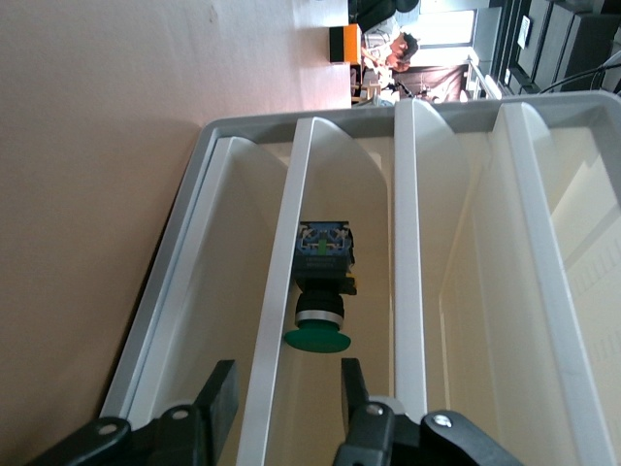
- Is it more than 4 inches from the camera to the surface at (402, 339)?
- yes
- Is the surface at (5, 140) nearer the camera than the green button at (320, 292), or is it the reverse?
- the surface at (5, 140)
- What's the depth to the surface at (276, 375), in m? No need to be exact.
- about 0.18 metres
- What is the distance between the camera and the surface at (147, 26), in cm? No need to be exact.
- about 22 centimetres
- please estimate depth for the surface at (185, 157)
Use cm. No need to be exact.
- about 27 centimetres
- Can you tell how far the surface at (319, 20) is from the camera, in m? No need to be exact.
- about 0.76 metres
